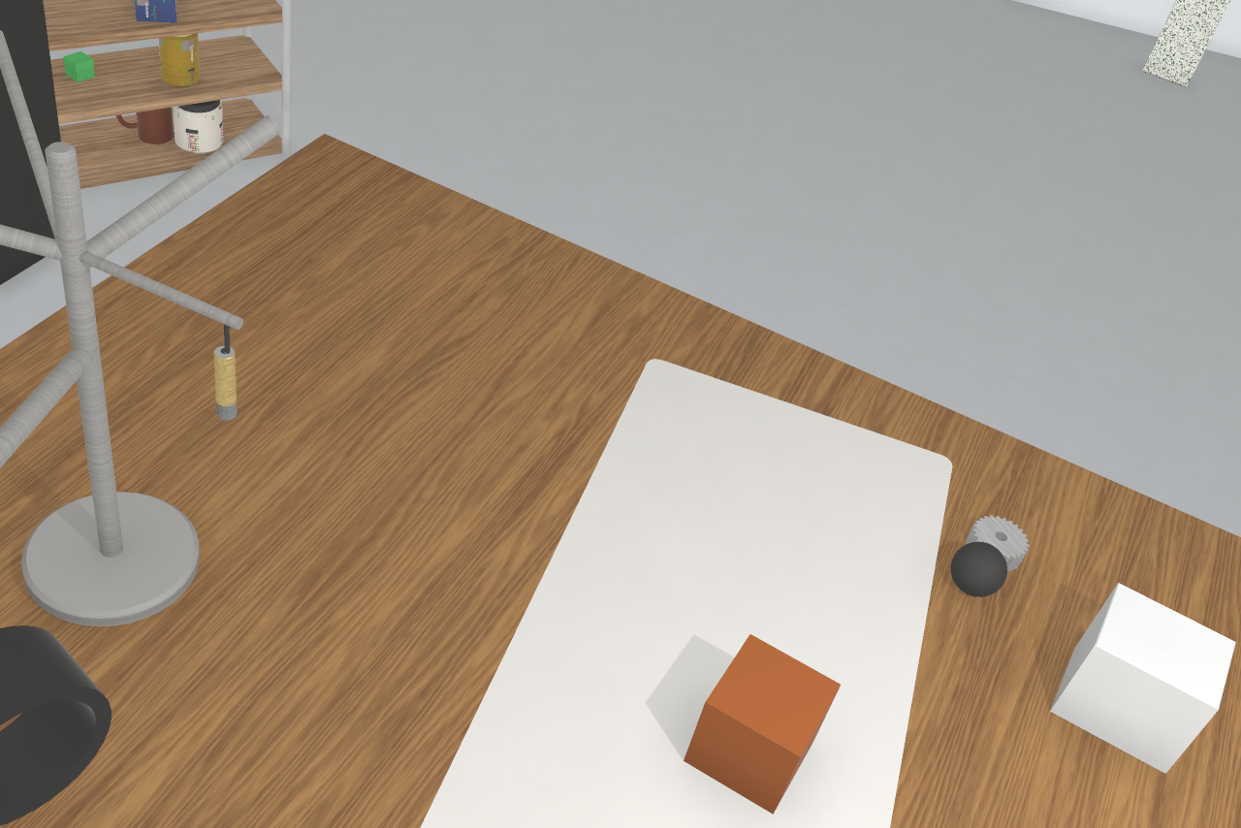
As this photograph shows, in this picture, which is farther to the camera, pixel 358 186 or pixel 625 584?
pixel 358 186

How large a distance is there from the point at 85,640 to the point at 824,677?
0.451 metres

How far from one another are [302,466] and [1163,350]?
2.145 m

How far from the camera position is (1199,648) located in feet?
2.812

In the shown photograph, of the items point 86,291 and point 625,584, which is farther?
point 625,584

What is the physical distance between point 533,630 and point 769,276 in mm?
1793

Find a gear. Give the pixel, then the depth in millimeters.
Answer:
[1001,538], 994 millimeters

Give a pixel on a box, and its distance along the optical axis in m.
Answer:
(1144, 678), 0.838 m

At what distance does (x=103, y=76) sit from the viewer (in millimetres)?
2400

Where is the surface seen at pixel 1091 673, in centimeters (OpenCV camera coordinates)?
(30.7, 16.9, 85.8)

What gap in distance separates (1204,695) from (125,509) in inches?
27.66

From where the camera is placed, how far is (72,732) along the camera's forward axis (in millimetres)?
699

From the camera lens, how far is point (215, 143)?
2.514 meters

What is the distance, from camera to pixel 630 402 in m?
1.050

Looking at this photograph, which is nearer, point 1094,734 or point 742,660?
point 742,660

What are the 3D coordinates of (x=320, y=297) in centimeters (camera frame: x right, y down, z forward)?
(-24.6, -9.6, 107.9)

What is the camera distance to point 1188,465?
2.372m

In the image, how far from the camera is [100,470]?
2.566 feet

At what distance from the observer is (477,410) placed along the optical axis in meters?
1.013
